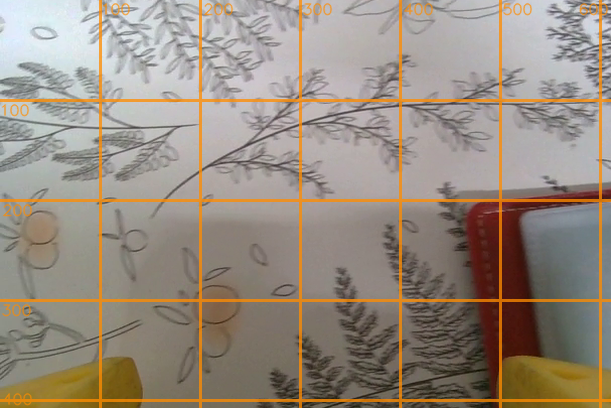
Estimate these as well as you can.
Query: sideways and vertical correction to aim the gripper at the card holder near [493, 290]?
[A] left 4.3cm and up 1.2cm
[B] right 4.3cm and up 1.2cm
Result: [B] right 4.3cm and up 1.2cm
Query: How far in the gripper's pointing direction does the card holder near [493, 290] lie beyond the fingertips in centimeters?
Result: 1.7cm
